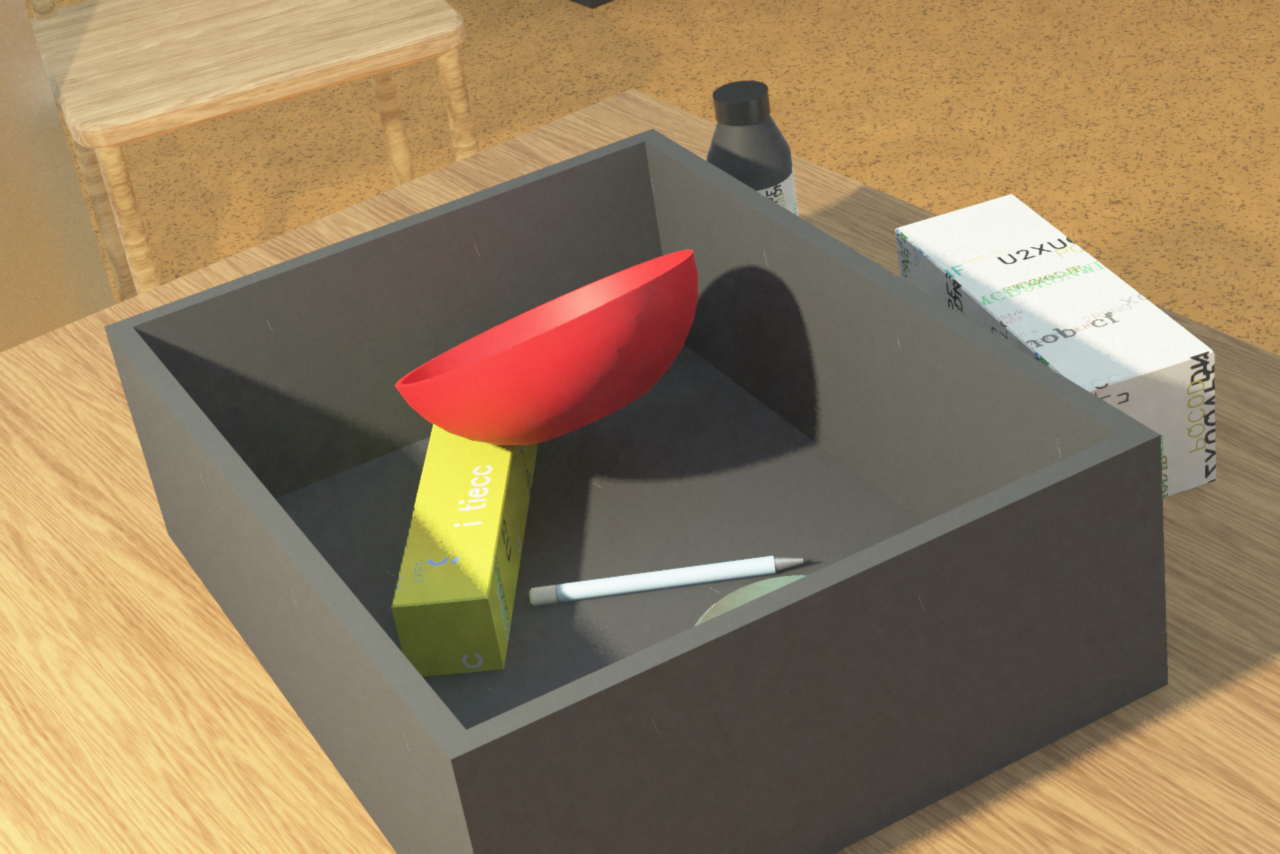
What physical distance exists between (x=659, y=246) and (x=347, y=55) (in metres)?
1.293

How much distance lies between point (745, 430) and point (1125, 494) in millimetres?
299

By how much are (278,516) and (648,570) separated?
0.667ft

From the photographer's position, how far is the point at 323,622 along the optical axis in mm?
848

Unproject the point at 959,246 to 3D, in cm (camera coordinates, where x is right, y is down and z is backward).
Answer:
(15.9, -9.0, -111.0)

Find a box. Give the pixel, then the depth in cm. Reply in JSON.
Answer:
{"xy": [463, 555], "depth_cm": 98.5}

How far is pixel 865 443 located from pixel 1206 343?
20.6 centimetres

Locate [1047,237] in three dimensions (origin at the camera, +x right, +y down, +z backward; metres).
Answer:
(0.202, -0.094, -1.104)

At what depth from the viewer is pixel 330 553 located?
3.529ft

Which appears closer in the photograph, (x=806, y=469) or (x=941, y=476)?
(x=941, y=476)

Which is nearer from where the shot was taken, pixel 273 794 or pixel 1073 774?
pixel 1073 774

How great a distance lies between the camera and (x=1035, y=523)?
832 mm

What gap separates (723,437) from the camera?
111.4cm

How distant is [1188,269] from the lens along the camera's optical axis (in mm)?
2668

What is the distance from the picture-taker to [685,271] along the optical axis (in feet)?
3.309

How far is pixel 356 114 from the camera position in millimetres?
3466

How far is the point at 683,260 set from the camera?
3.311 feet

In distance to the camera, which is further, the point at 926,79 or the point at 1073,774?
the point at 926,79
